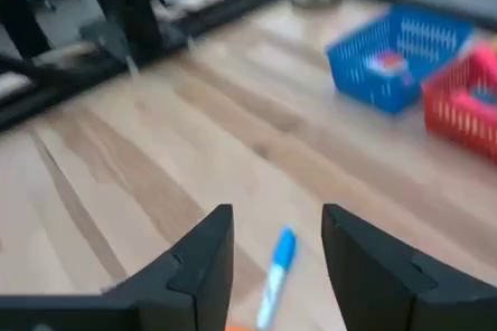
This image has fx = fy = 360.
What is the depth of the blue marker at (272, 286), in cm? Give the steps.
Actual span ≈ 8.7 cm
Edges: (258, 330), (292, 230)
Apparent span = √((292 - 258)² + (330 - 230)²) = 106 px
Distance from the camera = focal length × actual span / apparent span = 360 × 8.7 / 106 = 29.5 cm
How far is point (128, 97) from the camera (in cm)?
52.5
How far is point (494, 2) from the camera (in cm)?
234.9
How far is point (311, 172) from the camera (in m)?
0.379
